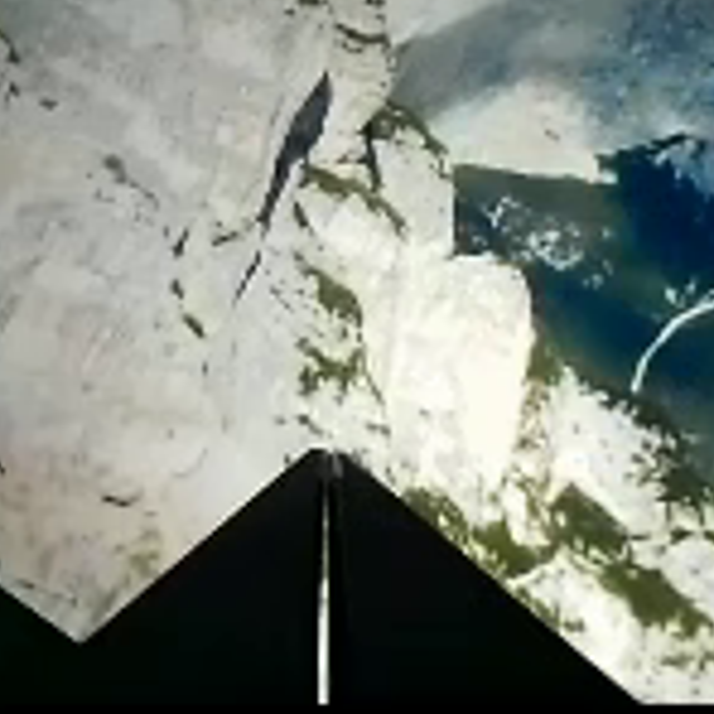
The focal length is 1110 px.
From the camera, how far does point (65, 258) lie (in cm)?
47.9

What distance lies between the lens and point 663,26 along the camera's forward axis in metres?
0.41

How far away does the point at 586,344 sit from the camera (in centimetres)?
40.2

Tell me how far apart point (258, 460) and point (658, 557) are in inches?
6.12

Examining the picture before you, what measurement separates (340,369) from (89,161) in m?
0.15

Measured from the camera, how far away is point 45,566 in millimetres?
466

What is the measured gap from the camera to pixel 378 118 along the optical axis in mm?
439

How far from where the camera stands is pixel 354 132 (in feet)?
1.45

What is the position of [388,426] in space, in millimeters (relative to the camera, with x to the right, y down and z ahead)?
(12, 27, 423)

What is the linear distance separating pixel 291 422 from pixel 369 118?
0.12 metres

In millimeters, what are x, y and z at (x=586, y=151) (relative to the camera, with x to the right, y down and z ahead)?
(84, -76, 411)

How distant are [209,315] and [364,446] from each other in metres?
0.09

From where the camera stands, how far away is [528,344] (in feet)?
1.34

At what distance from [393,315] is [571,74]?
11.2cm

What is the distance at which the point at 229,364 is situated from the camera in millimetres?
448

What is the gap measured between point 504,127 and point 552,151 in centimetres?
2.1

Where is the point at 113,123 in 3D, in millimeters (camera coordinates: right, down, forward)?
(-106, -102, 480)

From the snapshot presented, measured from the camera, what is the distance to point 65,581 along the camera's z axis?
462 millimetres
